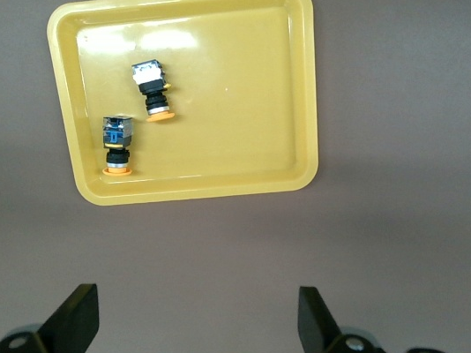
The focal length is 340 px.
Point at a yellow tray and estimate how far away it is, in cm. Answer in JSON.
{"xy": [233, 46], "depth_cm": 45.3}
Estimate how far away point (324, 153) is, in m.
0.480
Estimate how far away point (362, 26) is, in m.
0.442
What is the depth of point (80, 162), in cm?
46.4
